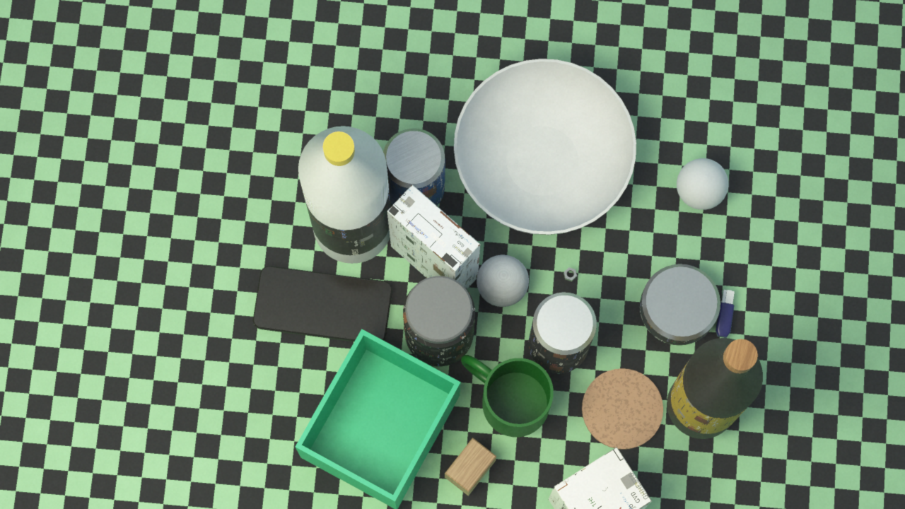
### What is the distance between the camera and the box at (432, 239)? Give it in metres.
2.07 meters

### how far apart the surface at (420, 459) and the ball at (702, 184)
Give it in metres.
0.43 meters

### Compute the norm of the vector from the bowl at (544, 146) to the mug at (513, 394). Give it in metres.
0.28 meters

